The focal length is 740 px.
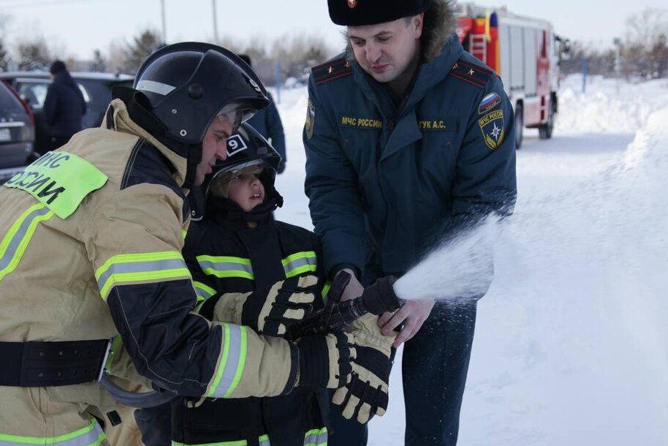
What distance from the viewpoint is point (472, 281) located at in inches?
101

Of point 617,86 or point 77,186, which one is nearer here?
point 77,186

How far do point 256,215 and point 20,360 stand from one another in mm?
916

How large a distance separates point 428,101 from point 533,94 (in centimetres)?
1613

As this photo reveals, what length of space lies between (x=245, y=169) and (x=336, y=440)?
1.07 metres

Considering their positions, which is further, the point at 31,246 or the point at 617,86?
the point at 617,86

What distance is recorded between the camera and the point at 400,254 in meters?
2.66

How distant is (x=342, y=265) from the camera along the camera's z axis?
2508 millimetres

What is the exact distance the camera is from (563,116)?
23.6 m

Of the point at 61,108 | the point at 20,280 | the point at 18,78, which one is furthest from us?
the point at 18,78

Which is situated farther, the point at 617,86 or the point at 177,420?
the point at 617,86

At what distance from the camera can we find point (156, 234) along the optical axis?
1.68 m

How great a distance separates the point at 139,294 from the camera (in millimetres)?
1634

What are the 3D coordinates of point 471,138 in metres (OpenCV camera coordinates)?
(0.47, -0.29, 2.53)

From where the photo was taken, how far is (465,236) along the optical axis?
2.54 m

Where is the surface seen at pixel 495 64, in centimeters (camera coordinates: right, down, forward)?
(326, -319, 1484)

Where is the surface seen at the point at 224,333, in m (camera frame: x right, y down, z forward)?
(-0.27, 0.28, 1.83)

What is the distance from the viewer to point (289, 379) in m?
1.94

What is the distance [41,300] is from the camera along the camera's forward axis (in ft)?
5.56

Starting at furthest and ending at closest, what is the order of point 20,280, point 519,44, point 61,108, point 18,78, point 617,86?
point 617,86, point 519,44, point 18,78, point 61,108, point 20,280

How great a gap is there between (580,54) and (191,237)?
4674 centimetres

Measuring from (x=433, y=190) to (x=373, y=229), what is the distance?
30 cm

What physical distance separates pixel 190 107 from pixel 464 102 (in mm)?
1016
